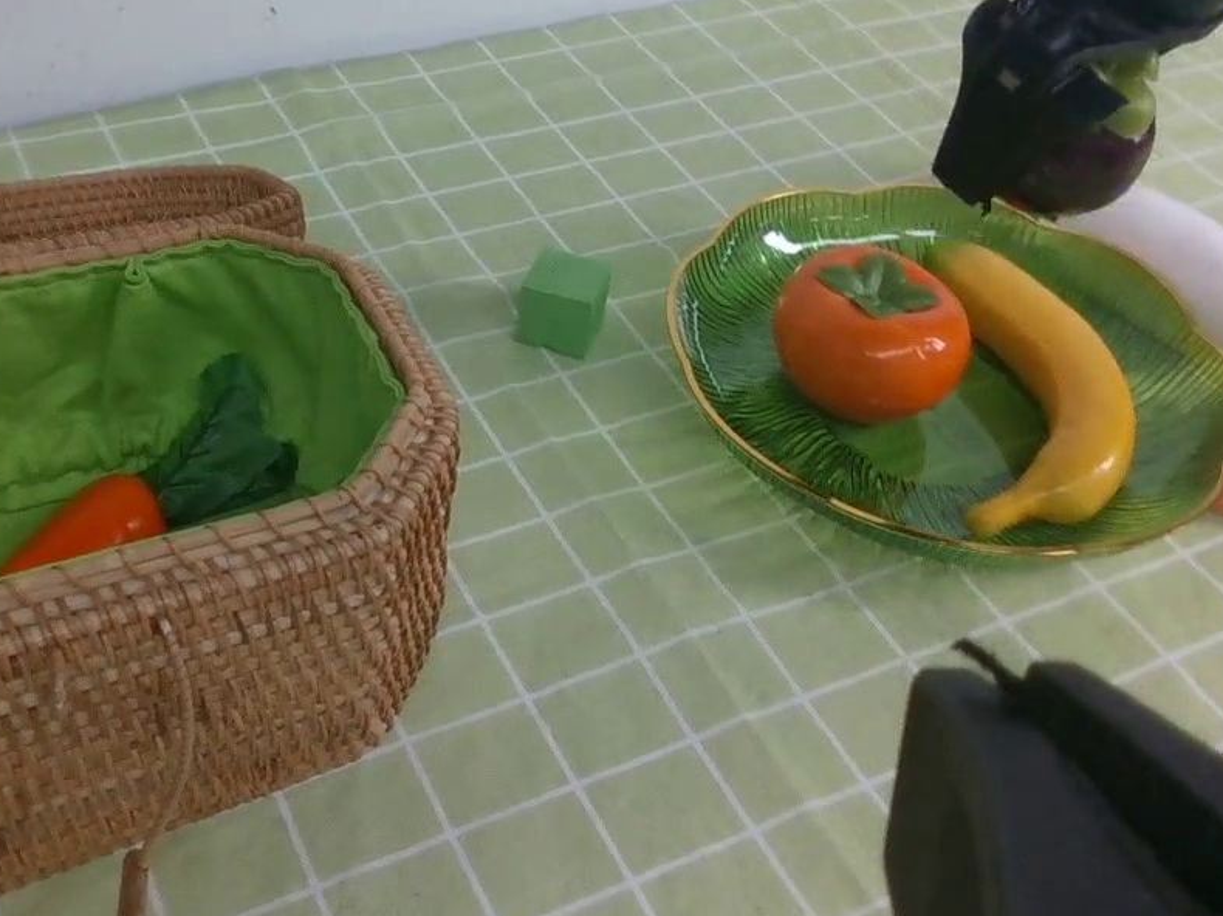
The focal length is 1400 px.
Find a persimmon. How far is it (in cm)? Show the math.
Pixel: (870, 324)
Edges: (790, 276), (948, 395)
Apparent span = sqrt((948 - 790)**2 + (395 - 276)**2) = 198 px
Actual span ~ 8.1 cm
Distance = focal length * actual span / apparent span = 1400 * 8.1 / 198 = 57.3 cm
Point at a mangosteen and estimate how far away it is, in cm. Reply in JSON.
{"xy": [1084, 174], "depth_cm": 46.1}
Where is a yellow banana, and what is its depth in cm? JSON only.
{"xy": [1036, 331], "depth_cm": 60.1}
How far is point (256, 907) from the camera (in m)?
0.444
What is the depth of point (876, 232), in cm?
66.8
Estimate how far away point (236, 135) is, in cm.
77.1
